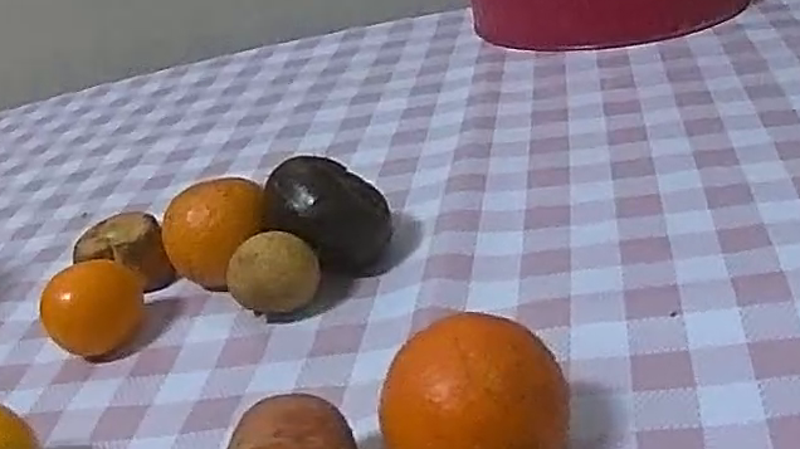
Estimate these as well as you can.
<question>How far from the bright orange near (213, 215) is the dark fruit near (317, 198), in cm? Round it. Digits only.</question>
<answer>4</answer>
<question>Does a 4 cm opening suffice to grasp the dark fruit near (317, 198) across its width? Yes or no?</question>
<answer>Yes</answer>
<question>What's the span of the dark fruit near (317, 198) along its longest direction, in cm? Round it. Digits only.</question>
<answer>4</answer>
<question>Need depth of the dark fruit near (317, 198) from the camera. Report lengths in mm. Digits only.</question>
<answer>274</answer>
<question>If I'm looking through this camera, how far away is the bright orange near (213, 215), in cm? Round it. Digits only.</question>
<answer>29</answer>
